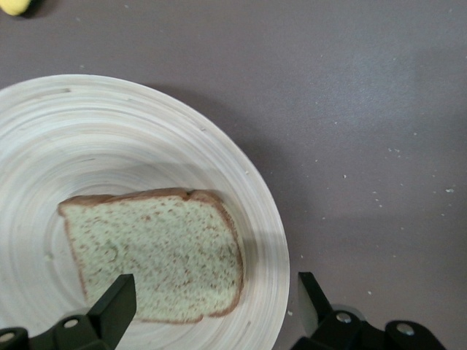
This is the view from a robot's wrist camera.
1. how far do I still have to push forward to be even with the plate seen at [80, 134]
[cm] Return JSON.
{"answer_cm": 5.9}
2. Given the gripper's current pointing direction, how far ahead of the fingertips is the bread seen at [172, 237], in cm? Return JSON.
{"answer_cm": 5.7}
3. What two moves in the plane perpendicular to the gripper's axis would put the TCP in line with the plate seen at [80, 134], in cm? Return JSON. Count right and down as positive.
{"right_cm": -10.6, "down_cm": -8.5}
